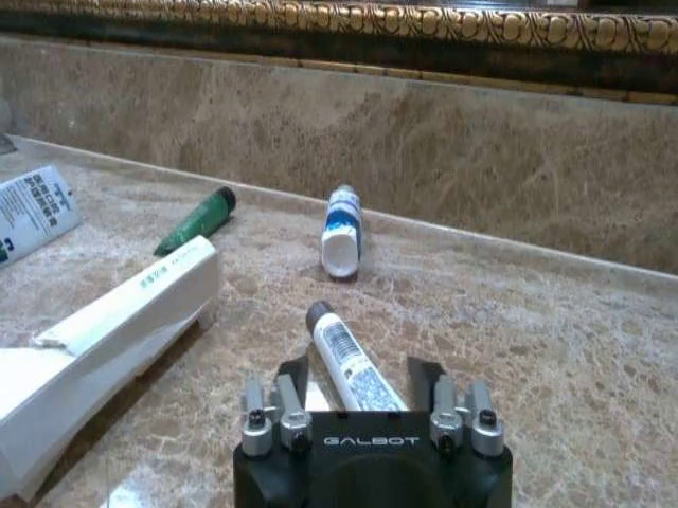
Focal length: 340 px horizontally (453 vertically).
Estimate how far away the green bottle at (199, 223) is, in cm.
35.1
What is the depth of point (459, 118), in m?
0.375
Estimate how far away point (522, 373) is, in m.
0.233
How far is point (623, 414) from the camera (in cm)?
21.0
